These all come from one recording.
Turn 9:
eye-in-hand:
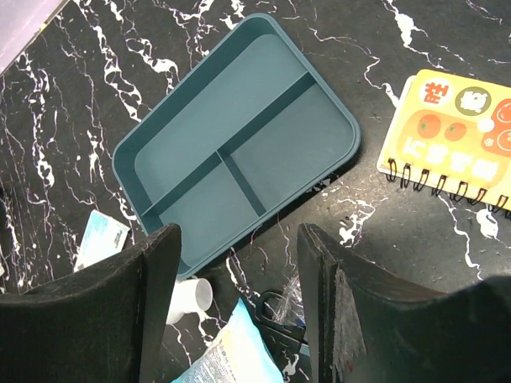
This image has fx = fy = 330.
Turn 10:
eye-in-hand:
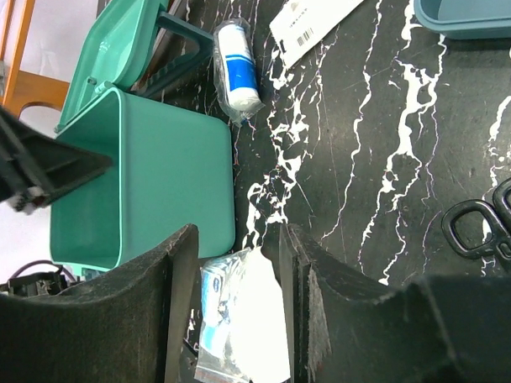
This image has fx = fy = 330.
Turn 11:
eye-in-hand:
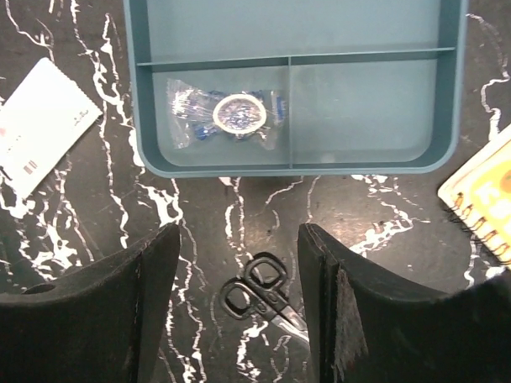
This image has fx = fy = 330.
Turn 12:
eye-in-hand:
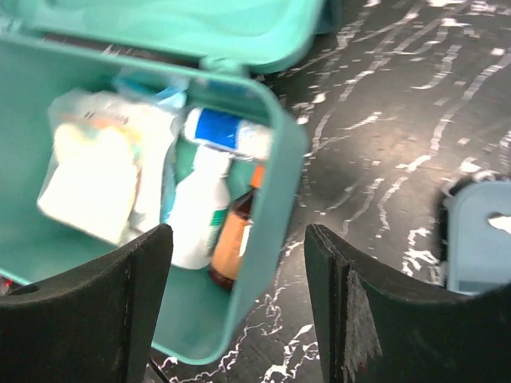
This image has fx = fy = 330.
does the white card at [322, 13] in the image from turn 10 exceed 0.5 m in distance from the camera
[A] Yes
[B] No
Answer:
B
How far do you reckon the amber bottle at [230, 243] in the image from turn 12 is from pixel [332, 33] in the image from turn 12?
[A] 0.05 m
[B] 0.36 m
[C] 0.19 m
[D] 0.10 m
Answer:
C
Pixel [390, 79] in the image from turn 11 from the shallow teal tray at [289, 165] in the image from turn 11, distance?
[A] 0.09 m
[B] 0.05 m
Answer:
A
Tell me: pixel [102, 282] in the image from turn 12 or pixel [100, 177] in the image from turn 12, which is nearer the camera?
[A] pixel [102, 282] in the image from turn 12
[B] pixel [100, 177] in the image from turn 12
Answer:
A
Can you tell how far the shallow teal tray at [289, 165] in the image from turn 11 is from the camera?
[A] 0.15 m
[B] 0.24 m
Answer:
B
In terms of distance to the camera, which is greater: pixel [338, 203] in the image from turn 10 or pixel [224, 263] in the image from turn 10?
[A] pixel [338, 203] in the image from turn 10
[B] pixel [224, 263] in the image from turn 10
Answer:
B
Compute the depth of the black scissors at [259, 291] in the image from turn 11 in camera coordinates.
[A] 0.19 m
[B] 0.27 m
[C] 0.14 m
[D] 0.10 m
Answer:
B
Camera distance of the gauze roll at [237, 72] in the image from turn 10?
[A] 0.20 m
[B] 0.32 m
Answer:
B
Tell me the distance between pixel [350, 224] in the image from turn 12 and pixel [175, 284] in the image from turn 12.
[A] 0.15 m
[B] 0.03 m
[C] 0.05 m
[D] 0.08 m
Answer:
A
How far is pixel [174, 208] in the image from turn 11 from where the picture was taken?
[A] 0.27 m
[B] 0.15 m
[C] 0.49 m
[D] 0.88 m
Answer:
A
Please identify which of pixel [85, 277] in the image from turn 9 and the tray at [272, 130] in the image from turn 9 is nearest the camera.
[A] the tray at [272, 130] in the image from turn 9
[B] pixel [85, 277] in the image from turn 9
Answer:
B
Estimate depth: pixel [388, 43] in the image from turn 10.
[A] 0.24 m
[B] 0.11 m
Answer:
A
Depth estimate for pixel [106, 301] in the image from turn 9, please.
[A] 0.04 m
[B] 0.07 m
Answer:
B
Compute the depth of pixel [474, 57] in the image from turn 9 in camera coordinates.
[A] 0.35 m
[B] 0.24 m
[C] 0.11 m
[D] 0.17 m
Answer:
B
